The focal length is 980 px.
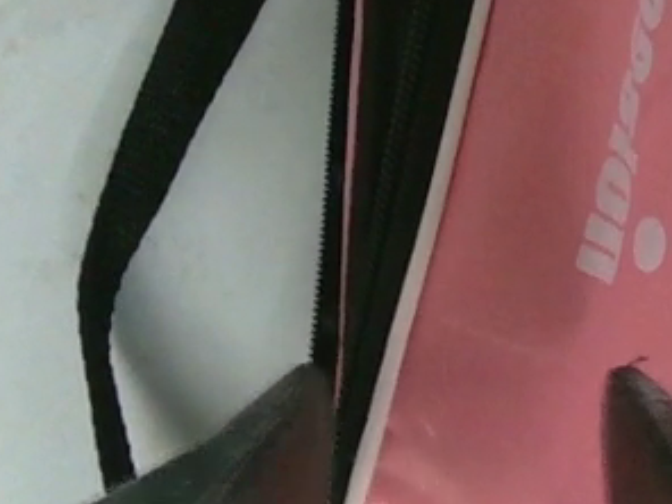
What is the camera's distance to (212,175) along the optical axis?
0.219 metres

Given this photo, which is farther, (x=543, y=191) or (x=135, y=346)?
(x=135, y=346)

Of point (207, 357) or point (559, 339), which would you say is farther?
point (207, 357)

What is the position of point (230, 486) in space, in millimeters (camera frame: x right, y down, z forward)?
(-10, 24, 100)

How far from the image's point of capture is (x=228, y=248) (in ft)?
0.723

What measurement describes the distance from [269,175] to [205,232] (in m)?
0.019

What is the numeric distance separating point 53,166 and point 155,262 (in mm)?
28

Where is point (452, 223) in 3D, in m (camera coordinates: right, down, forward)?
(0.019, -0.005, 0.158)

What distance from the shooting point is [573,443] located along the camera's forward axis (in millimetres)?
172

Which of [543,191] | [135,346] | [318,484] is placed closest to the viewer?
[318,484]

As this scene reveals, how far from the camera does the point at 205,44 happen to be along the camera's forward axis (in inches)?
8.61

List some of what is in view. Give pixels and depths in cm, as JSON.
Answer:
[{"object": "black strap", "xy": [175, 112], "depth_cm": 21.7}]

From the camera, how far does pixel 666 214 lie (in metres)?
0.180

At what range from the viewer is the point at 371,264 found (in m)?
0.157

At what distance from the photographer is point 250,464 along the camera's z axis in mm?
106

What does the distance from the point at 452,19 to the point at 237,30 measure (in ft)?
0.258

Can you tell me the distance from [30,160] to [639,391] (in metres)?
0.136

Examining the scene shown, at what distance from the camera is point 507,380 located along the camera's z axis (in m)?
0.166
